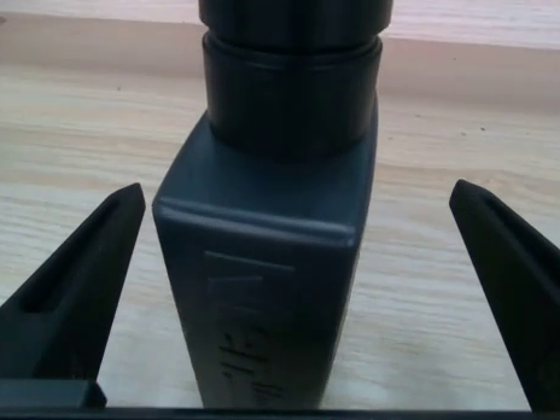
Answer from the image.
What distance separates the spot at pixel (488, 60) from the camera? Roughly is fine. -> 34 cm or so.
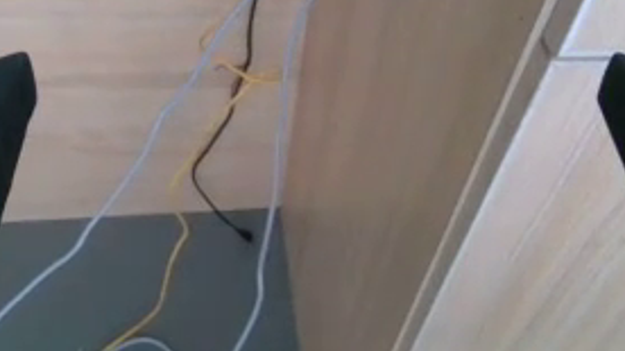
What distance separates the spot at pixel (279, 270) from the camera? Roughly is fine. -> 116 cm or so.
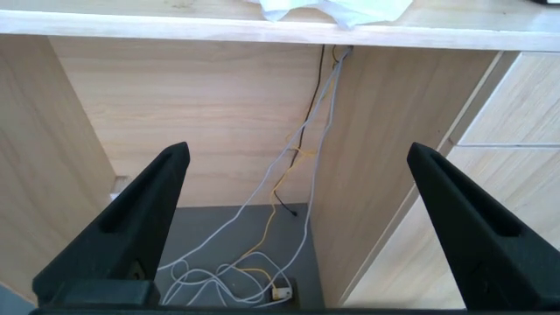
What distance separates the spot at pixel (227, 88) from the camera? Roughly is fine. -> 81 cm or so.
